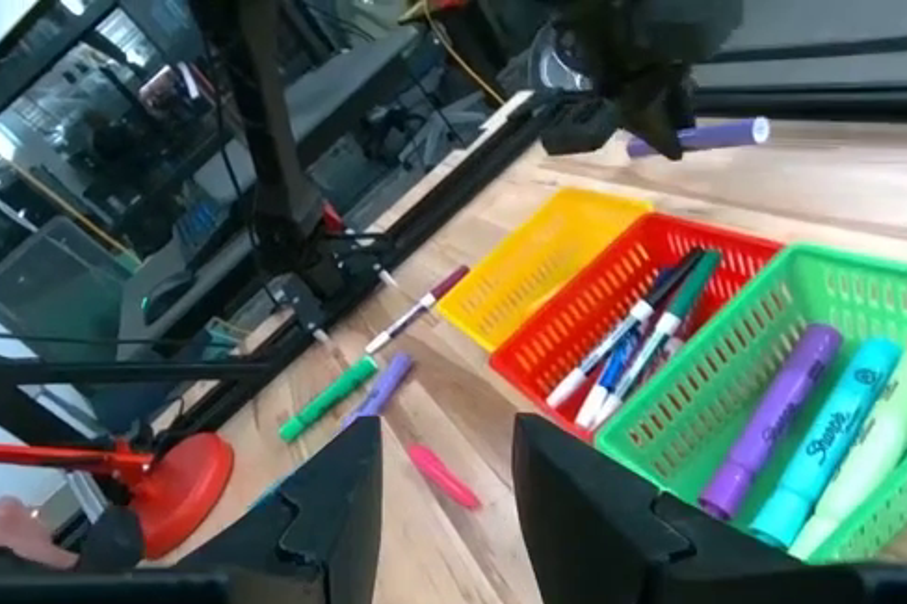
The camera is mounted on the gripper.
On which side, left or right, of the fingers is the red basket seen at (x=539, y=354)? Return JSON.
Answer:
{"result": "right"}
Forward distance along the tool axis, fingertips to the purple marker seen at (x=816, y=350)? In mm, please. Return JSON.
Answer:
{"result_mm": 187}
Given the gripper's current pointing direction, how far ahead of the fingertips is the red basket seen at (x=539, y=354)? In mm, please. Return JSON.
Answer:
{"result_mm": 287}
